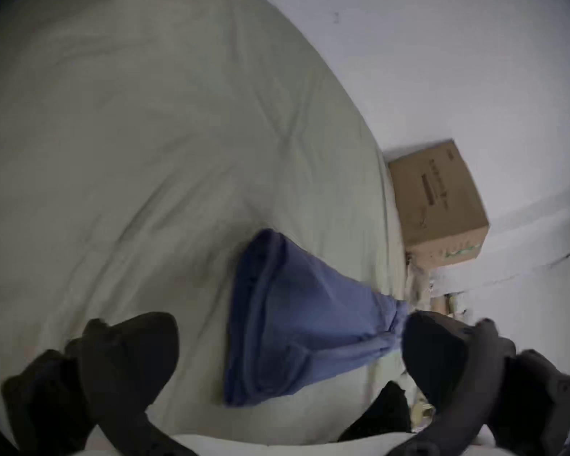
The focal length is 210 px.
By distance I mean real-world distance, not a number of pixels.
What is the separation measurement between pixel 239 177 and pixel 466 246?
49.63 inches

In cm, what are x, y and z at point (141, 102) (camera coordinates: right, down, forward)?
(-11.9, -10.1, 12.1)

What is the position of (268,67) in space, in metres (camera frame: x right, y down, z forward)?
(-0.031, -0.286, 0.293)

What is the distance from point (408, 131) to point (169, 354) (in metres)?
1.335

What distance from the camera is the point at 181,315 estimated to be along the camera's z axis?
0.390 ft

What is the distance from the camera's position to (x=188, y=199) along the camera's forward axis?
0.476ft

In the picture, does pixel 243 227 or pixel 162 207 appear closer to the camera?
pixel 162 207

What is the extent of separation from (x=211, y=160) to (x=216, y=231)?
65 mm

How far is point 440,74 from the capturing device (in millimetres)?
604

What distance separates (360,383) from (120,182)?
451 millimetres

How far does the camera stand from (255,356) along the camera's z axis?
0.147 m

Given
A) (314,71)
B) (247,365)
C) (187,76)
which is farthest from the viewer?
(314,71)

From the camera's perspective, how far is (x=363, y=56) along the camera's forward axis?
0.646 m

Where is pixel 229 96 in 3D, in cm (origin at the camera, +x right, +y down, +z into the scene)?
(-6.6, -15.4, 20.4)

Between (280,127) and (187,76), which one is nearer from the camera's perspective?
(187,76)

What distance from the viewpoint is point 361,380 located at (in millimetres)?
304

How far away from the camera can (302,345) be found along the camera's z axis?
184 mm

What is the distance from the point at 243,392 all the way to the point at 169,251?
0.121 metres

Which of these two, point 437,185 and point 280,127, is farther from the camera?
point 437,185

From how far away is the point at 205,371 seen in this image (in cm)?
11.7

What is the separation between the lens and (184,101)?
15.5 cm

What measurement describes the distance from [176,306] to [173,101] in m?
0.171

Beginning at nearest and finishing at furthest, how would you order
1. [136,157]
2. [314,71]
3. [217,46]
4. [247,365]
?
[136,157] → [247,365] → [217,46] → [314,71]
